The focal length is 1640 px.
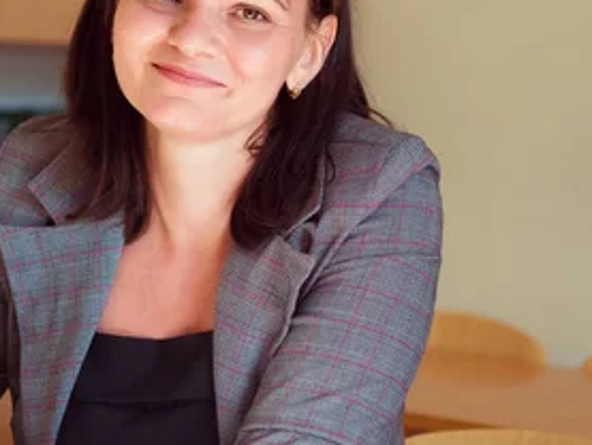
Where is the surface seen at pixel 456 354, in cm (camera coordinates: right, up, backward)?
(36, -29, -367)

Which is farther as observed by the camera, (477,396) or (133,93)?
(477,396)

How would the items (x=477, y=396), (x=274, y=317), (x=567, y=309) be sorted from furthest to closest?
(x=567, y=309) > (x=477, y=396) > (x=274, y=317)

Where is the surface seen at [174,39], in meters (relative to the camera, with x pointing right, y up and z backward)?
(-0.13, 0.19, -1.71)

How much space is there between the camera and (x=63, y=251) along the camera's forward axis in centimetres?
182

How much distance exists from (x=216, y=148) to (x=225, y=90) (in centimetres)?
10

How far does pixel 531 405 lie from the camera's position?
9.94ft

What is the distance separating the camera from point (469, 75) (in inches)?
172

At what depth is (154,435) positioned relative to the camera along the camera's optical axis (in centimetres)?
174

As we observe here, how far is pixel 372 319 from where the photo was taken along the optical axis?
1654 millimetres

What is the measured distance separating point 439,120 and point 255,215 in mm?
2724

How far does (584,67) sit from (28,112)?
1480mm

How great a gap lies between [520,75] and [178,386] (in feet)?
8.75

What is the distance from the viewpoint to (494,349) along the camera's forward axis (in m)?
3.69

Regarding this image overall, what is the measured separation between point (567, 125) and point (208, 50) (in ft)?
8.50

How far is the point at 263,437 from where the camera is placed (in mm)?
1576

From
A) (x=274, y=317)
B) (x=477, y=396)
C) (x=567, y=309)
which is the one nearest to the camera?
(x=274, y=317)

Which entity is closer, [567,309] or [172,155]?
[172,155]

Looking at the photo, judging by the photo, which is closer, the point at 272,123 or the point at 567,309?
the point at 272,123

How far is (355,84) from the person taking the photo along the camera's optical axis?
1.92 metres

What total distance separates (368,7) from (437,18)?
25cm

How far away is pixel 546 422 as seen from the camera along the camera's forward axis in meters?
2.87

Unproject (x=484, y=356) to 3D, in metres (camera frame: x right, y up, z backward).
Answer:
(0.42, -0.30, -3.66)
